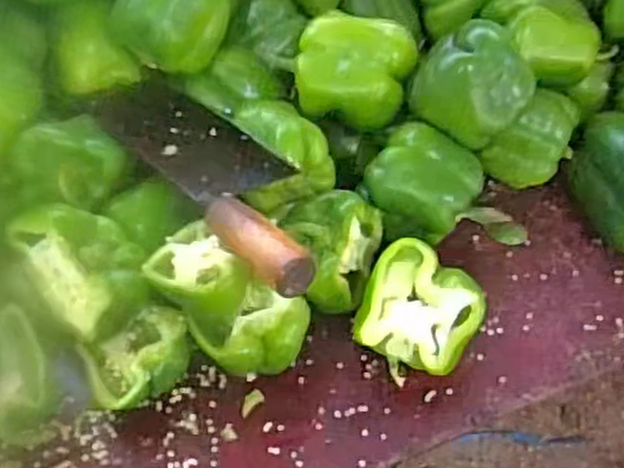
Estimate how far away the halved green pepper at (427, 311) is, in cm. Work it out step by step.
Endpoints: (472, 278), (394, 382)
Real size ≈ 9.8 cm
Size in the image = √((472 - 394)² + (382 - 278)²) = 130 px
Focal length ≈ 780 px
Depth = focal length × real size / size in the image = 780 × 9.8 / 130 = 58.8 cm
